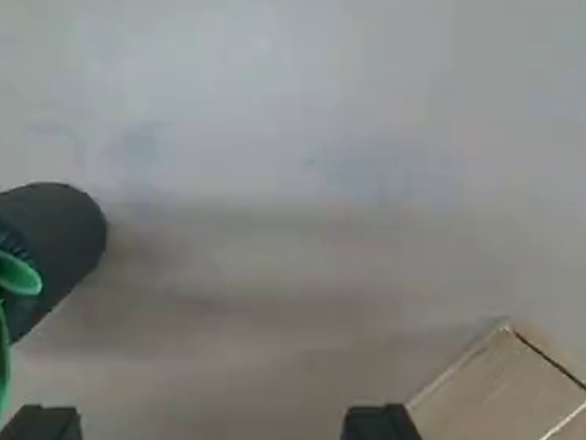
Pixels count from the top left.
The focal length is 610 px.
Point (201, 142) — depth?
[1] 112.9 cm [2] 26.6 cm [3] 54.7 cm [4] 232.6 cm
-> 3
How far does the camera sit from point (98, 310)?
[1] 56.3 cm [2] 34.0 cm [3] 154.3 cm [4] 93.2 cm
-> 1
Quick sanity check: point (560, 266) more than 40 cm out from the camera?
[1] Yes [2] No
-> 1
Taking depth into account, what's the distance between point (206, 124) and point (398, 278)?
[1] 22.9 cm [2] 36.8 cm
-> 1
